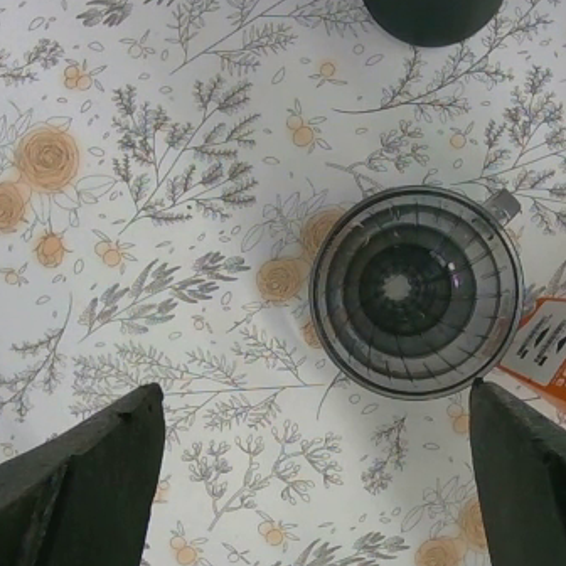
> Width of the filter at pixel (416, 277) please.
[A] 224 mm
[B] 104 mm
[B] 104 mm
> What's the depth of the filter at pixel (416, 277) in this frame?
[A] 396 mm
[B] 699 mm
[A] 396 mm
